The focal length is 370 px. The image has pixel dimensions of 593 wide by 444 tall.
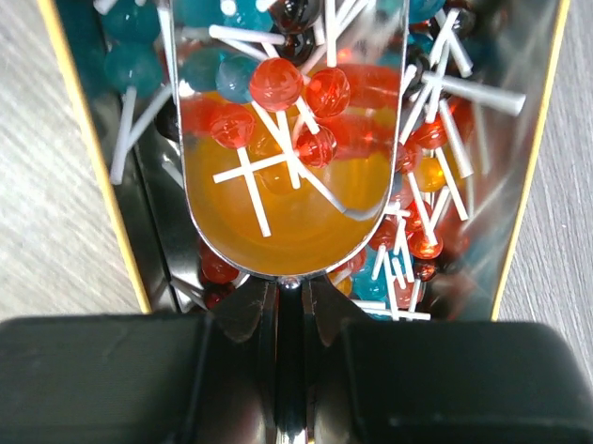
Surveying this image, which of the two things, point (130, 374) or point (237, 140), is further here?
point (237, 140)

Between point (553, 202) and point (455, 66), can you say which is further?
point (553, 202)

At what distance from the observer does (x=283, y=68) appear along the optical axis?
9.9 centimetres

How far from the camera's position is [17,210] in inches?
4.76

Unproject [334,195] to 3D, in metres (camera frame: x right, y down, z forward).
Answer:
(0.012, -0.008, 0.118)

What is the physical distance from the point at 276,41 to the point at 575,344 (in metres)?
0.28

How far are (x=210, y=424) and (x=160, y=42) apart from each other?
0.11 m

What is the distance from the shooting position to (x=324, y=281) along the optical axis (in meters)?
0.11

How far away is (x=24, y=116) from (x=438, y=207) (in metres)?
0.15

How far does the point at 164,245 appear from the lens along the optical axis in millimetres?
139

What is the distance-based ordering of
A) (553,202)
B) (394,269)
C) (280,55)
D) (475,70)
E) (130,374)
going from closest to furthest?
(130,374) → (280,55) → (475,70) → (394,269) → (553,202)

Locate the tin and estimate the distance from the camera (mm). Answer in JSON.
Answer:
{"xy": [504, 175], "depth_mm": 126}

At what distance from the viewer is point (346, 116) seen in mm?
111

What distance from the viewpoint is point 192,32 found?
0.313 ft

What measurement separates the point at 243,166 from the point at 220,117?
0.02 meters

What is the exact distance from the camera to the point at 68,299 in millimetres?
138

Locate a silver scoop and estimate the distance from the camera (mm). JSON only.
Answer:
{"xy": [279, 222], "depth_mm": 116}

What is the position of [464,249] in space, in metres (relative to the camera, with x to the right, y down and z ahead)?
(0.070, 0.011, 0.152)

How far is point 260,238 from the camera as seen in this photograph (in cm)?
11.5
